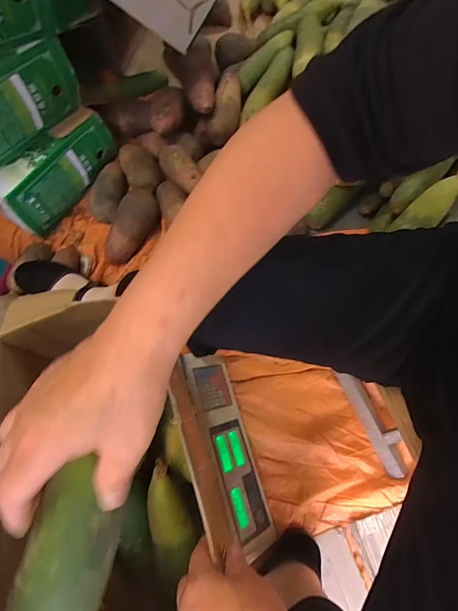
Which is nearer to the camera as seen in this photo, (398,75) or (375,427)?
(398,75)

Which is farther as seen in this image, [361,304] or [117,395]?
[361,304]

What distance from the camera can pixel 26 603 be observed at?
0.649ft

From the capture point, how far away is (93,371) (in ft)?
0.60

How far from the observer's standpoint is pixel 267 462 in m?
0.62

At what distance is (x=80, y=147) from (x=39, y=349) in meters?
0.51

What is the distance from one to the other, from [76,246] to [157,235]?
18.6 centimetres

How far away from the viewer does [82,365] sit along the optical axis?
18.6 cm

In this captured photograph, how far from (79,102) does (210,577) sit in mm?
800

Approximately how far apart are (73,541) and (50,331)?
0.20 metres

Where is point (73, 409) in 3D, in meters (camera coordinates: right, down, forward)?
(-0.081, 0.054, 0.177)

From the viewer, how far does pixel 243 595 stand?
0.22 meters

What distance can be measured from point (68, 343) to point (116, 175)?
51.2 cm

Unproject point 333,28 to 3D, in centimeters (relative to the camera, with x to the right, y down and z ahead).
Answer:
(23.2, -61.6, 76.2)

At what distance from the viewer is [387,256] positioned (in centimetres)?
34.7

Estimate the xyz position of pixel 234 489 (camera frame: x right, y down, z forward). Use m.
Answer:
(0.009, 0.299, 0.554)

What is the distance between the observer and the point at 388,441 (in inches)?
23.78

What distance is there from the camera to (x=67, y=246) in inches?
28.99

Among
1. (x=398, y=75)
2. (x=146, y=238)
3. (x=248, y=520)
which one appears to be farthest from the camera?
(x=146, y=238)

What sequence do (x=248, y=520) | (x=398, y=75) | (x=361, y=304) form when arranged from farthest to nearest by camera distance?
1. (x=248, y=520)
2. (x=361, y=304)
3. (x=398, y=75)

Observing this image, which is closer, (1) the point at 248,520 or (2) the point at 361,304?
(2) the point at 361,304

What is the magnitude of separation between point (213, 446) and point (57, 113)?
0.68 meters

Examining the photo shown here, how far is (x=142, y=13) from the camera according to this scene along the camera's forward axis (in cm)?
57.1
